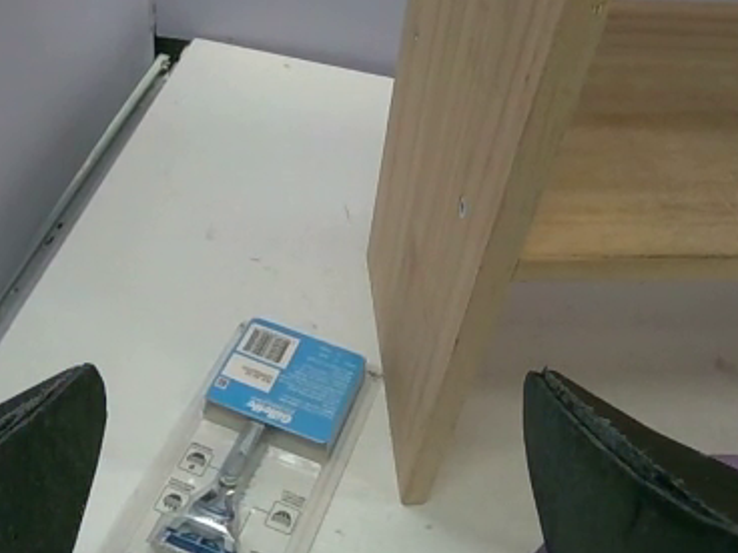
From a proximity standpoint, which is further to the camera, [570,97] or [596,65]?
[596,65]

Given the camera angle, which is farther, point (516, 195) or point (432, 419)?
point (432, 419)

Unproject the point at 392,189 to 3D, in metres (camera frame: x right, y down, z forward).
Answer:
(0.014, -0.052, 0.476)

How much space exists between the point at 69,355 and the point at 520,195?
0.338 m

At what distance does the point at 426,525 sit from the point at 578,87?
0.289 m

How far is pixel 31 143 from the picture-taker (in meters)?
0.567

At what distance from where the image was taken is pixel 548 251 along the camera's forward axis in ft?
1.015

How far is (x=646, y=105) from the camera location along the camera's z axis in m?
0.380

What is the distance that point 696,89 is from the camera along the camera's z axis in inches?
15.51

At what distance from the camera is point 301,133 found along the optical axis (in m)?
0.674

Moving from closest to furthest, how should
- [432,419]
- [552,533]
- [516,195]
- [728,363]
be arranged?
[552,533] < [516,195] < [432,419] < [728,363]

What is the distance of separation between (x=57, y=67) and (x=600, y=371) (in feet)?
1.483

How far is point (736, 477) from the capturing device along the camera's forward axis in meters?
0.094

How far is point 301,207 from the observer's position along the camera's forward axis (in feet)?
2.020

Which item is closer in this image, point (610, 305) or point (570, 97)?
point (570, 97)

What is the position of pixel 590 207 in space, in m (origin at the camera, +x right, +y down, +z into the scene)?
(0.091, -0.028, 0.327)

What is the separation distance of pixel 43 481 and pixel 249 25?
67.7 centimetres

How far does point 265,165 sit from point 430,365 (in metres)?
0.310

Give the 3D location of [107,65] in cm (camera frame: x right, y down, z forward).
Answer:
(-22.3, -18.0, 66.7)

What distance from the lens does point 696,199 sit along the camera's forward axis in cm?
33.7

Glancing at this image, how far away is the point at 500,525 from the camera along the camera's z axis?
459mm

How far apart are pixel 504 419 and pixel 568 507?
1.298 ft

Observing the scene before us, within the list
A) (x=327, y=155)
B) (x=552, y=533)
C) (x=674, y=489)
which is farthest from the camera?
(x=327, y=155)
